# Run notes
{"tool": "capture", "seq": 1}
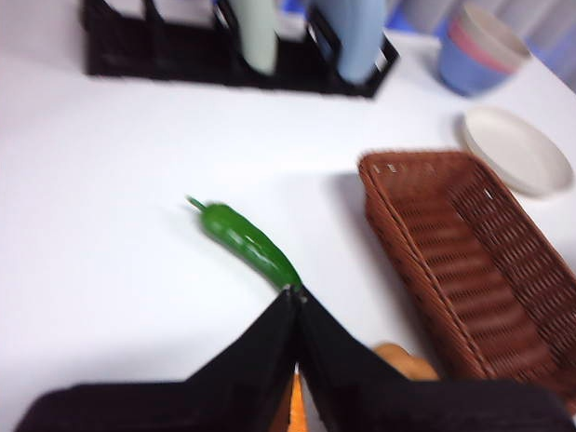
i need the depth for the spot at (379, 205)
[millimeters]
Around 408 millimetres
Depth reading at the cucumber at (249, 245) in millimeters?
Around 370 millimetres
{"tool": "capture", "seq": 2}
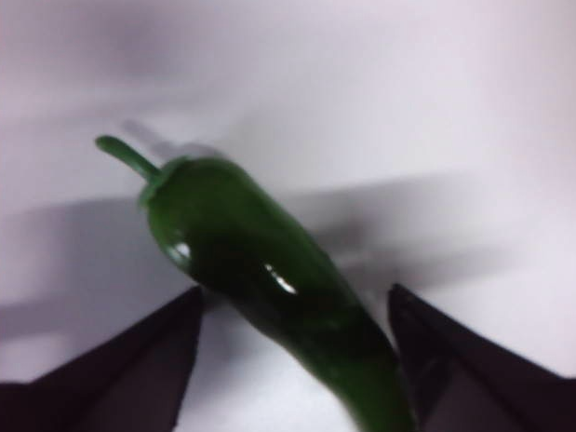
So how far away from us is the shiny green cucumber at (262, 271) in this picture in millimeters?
Around 118 millimetres
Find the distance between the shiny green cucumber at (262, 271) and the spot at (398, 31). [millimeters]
Around 109 millimetres
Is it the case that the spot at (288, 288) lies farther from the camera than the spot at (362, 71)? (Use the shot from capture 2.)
No
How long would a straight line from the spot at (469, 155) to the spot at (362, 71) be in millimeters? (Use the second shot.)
Around 53 millimetres
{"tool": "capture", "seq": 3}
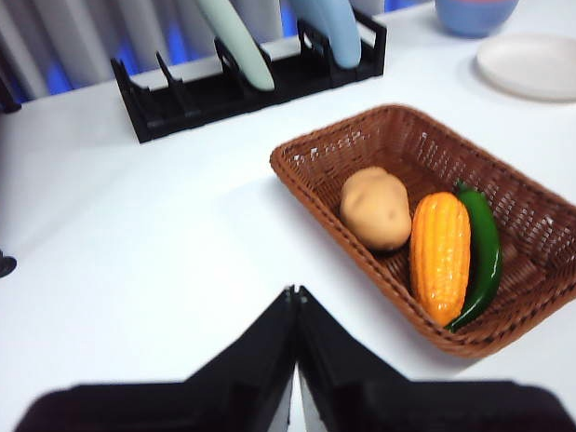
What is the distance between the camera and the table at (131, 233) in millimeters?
Around 481 millimetres
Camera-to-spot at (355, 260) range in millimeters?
Around 357 millimetres
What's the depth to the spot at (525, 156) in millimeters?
Around 523 millimetres
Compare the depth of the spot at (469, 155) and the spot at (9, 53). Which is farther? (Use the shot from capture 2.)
The spot at (469, 155)
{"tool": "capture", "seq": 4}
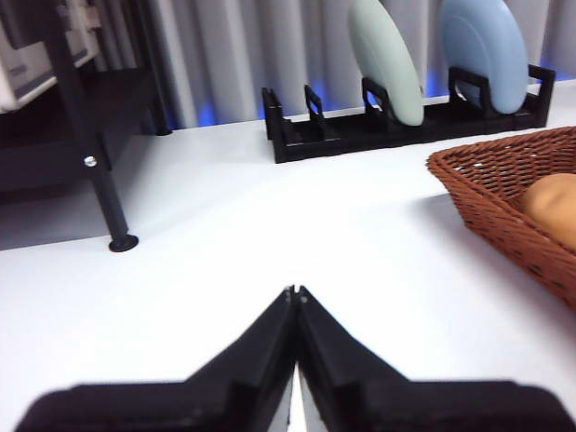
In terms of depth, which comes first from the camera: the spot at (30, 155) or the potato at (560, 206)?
The potato at (560, 206)
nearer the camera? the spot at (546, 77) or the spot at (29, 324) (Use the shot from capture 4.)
The spot at (29, 324)
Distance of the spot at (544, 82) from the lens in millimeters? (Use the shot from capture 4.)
Around 586 millimetres
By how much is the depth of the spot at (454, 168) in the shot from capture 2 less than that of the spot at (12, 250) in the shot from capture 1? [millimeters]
165 millimetres
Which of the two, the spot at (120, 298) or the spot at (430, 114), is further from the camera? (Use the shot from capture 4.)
The spot at (430, 114)
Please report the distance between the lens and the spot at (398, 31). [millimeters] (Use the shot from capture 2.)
Around 162 millimetres
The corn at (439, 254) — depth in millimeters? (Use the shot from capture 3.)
Around 354 millimetres
